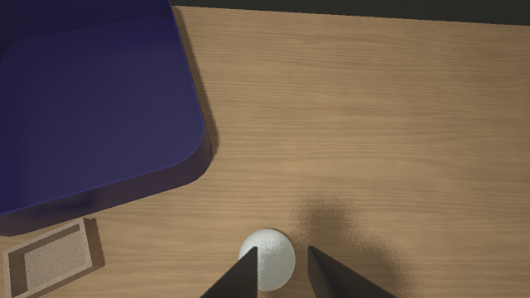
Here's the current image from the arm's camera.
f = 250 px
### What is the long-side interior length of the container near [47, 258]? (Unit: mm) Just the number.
65

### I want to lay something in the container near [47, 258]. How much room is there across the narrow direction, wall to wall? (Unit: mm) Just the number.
43

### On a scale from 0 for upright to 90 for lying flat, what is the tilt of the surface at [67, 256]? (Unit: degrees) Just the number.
90

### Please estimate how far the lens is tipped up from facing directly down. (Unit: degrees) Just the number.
25

